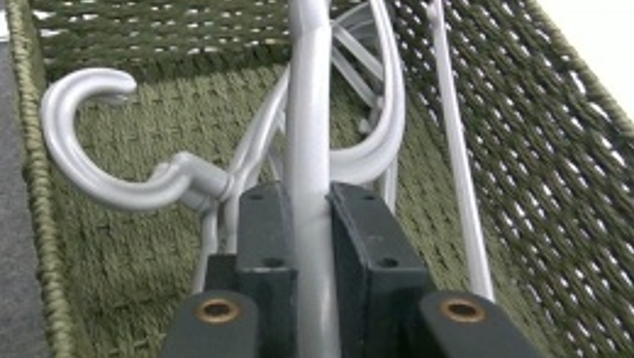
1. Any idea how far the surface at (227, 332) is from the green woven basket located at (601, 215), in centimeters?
25.9 centimeters
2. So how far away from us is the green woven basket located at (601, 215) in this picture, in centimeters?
27.3 centimeters
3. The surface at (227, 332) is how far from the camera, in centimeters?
6.1 centimeters
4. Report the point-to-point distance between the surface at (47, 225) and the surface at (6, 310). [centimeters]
81.9 centimeters
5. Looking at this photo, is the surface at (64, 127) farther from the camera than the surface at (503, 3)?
no
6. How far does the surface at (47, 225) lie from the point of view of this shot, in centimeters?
16.3 centimeters
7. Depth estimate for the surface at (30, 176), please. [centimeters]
17.2 centimeters
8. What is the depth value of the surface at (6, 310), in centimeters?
82.8 centimeters
